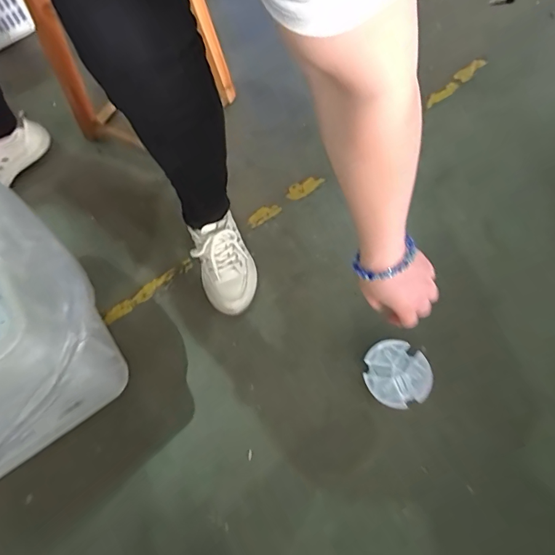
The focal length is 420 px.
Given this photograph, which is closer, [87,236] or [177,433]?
[177,433]

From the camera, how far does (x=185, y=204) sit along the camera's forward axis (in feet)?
2.34

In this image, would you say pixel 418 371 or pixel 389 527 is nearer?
pixel 389 527

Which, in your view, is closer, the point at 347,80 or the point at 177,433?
the point at 347,80

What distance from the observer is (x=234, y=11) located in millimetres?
1014

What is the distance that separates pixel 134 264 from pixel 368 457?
55.2 cm

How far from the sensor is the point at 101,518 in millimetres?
646

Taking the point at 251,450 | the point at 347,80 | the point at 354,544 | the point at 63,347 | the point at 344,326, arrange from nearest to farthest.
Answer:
the point at 347,80, the point at 63,347, the point at 354,544, the point at 251,450, the point at 344,326

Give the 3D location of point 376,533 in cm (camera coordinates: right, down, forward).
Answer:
(14.5, 37.4, 61.8)

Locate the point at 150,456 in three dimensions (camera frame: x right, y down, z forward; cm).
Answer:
(-20.3, 28.7, 67.6)

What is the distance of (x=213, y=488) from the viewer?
0.66 meters

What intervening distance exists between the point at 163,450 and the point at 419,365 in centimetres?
43.8

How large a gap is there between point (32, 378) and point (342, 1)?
19.88 inches

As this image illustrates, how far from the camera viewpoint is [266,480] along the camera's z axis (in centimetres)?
65.8

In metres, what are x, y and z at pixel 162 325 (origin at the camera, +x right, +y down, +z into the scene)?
(-0.211, 0.087, 0.771)

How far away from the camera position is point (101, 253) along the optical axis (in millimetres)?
844

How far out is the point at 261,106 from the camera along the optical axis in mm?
1061

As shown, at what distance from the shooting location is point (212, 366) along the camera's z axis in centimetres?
73.7

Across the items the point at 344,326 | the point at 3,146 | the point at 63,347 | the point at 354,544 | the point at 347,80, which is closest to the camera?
the point at 347,80

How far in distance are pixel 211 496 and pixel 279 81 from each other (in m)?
0.90

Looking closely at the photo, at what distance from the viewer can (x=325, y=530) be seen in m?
0.62

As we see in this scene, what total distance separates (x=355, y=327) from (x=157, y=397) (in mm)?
362

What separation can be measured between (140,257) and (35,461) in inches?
15.33
